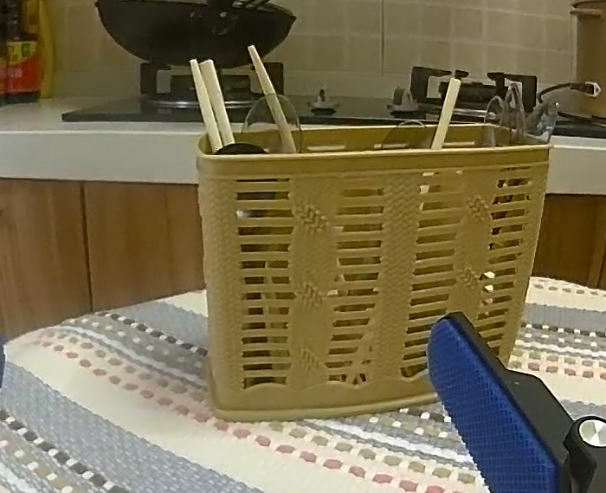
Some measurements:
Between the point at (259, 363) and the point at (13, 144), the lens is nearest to the point at (259, 363).
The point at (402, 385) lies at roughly 28.8 cm from the camera.
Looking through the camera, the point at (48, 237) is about 53.8 cm away.
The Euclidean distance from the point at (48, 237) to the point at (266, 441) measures 39.2 cm.
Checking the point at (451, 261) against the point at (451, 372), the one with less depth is the point at (451, 372).
